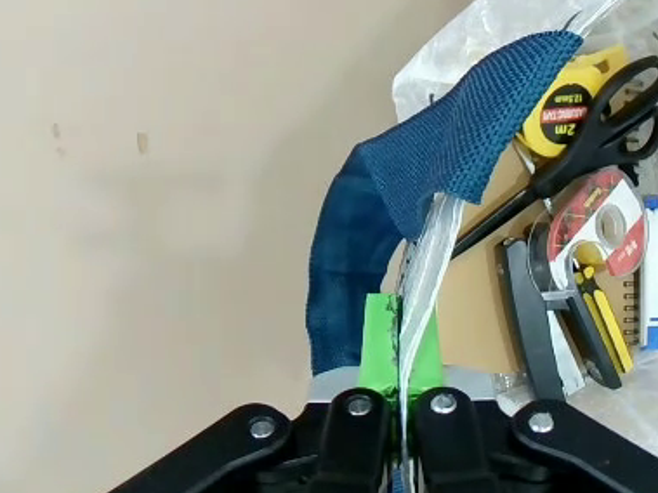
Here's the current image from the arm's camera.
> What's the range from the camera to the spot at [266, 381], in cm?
38.7 centimeters
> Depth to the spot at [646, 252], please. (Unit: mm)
357 millimeters
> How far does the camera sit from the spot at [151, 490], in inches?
3.7 inches
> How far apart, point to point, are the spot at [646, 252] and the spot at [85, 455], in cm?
38.2 centimeters
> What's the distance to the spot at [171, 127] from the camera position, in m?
0.377 meters
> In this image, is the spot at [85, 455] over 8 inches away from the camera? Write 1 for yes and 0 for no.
1
